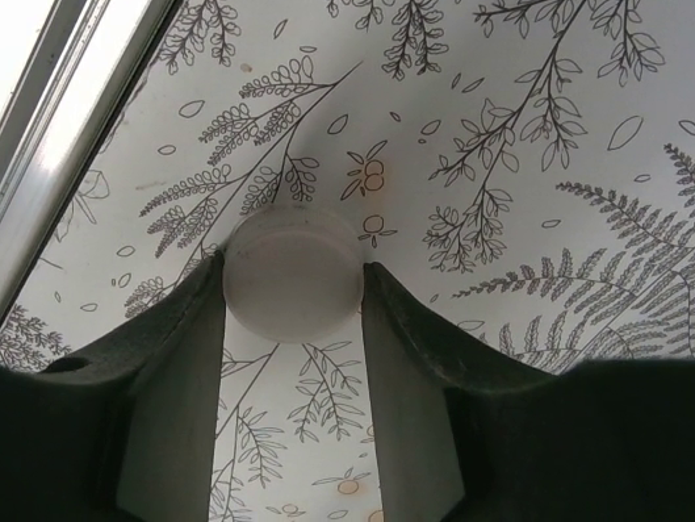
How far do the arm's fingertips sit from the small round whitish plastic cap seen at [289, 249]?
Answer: I'd put it at 17 millimetres.
